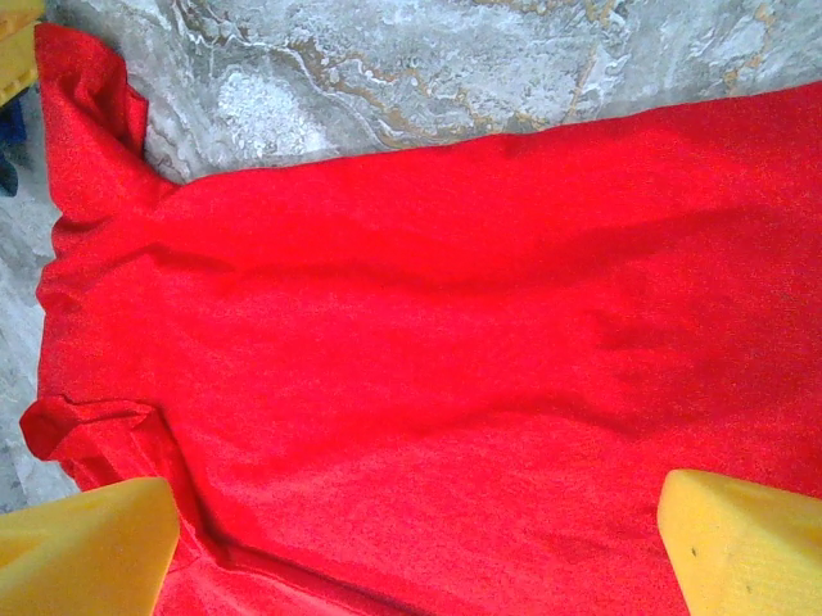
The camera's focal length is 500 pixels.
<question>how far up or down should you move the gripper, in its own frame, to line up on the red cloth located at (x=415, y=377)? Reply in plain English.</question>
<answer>For the arm to point straight at the red cloth located at (x=415, y=377), its up/down shift in gripper coordinates is 3.9 cm down.</answer>
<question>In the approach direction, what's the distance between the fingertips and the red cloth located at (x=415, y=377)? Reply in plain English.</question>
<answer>Along the gripper's pointing direction, the red cloth located at (x=415, y=377) lies ahead of the fingertips by 10.1 cm.</answer>
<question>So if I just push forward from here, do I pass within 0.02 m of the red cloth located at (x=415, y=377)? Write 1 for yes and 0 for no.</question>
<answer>0</answer>
